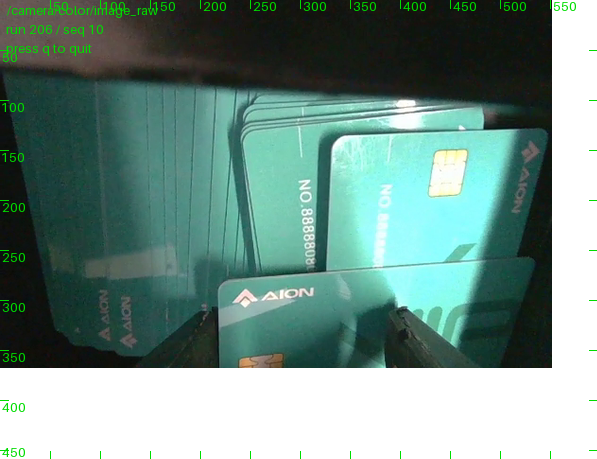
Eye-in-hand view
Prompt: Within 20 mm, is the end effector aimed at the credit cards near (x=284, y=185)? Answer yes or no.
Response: No

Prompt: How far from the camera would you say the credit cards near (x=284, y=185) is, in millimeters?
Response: 78 mm

